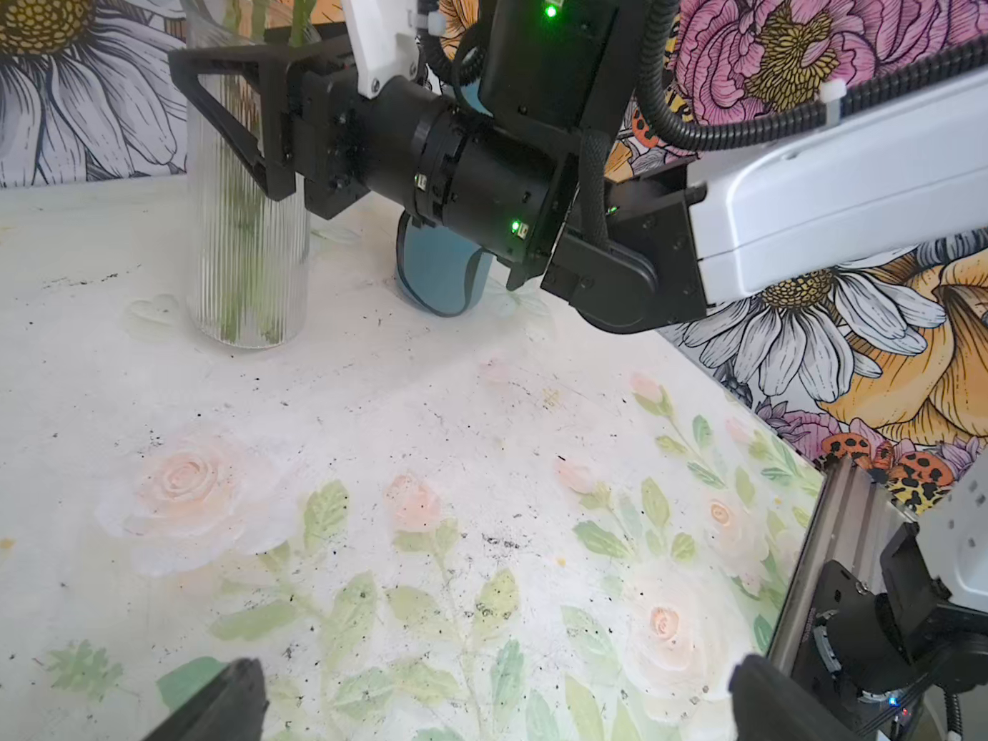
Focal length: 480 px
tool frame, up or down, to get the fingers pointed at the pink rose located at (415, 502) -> Down.
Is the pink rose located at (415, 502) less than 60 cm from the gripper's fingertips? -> Yes.
